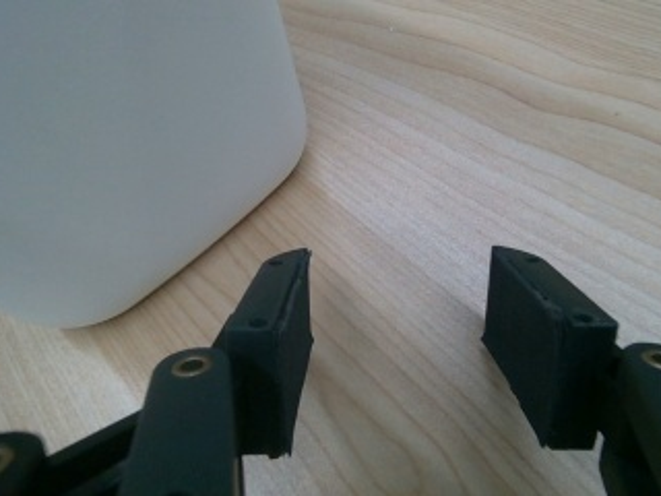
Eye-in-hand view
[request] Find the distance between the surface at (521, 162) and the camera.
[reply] 13cm
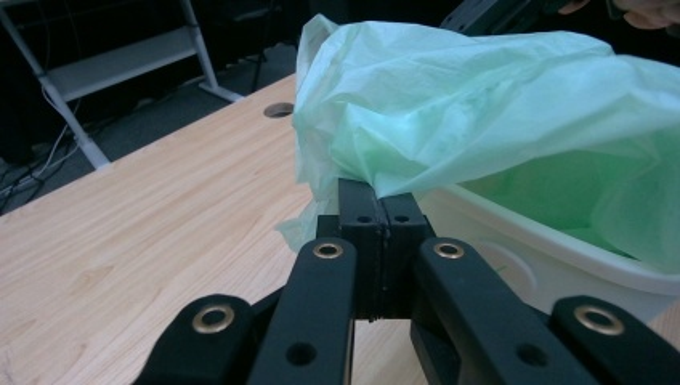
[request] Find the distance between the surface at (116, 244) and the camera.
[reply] 35cm
